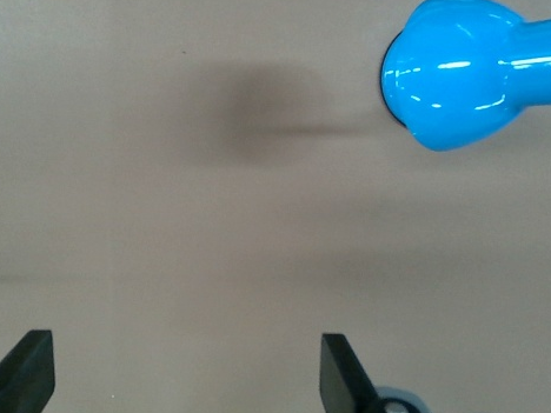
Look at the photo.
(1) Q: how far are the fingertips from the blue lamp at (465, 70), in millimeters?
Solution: The gap is 257 mm.
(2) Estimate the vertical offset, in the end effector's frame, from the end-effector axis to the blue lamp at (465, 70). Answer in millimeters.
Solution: You'd move 114 mm up.
